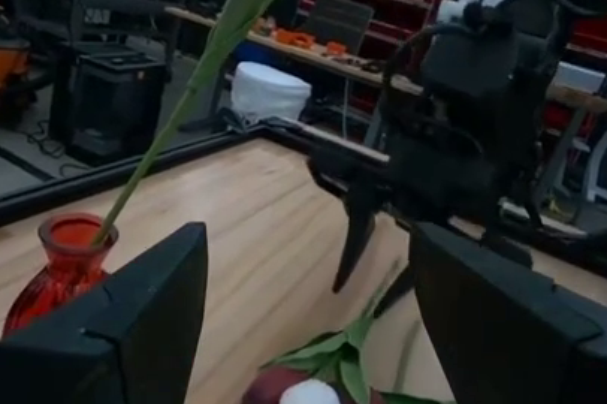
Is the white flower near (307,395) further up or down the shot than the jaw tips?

In the shot, the white flower near (307,395) appears further down.

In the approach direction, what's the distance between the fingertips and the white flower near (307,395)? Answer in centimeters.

That'd be 11.8 centimetres.

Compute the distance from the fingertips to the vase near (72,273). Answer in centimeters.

The gap is 16.5 centimetres.

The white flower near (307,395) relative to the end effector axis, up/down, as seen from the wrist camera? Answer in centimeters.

About 16.4 centimetres down.

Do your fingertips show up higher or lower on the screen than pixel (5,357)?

The fingertips are higher in the picture.

